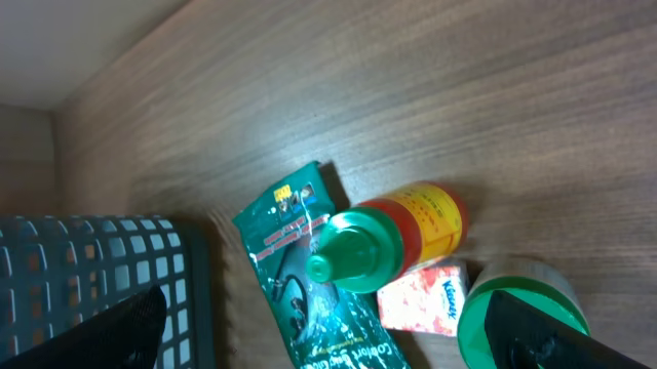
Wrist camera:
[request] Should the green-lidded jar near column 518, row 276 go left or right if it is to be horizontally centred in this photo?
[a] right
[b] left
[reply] b
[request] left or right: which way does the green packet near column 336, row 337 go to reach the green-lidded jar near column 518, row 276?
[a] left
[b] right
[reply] b
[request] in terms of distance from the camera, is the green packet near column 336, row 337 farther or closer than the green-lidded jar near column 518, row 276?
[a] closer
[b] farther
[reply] b
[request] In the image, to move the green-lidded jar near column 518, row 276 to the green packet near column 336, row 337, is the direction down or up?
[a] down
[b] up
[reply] a
